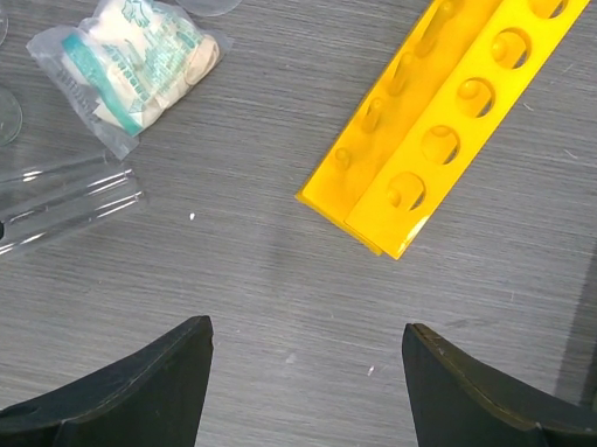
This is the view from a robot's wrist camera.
How far ahead of your fingertips is the packet, counting only the way the gripper faces? Report lengths in centimetres. Roughly 23.7 cm.
Before grasping the packet, does the gripper need to go left? Yes.
